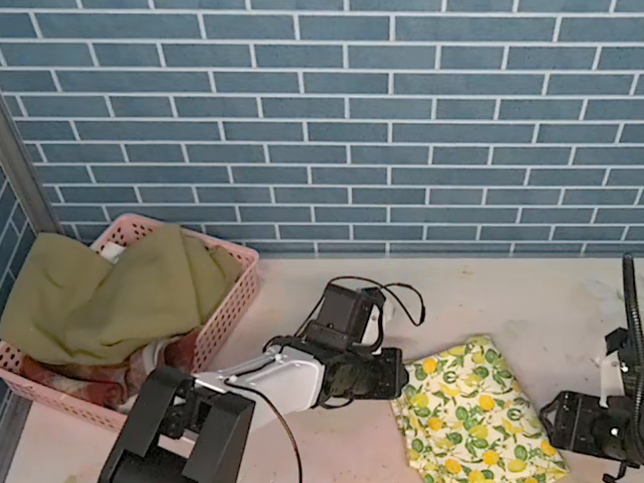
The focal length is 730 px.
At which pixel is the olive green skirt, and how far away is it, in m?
(64, 301), 1.088 m
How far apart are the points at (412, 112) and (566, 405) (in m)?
0.495
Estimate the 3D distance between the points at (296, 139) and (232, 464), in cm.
64.0
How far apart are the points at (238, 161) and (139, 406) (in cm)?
61.9
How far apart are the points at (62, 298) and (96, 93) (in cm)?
30.1
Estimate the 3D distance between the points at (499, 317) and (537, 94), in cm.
34.3
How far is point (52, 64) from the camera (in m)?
1.005
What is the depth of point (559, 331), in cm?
114.1
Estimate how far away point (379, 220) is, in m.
1.229
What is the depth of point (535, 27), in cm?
96.5
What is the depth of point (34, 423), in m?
1.046
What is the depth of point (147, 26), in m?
0.962
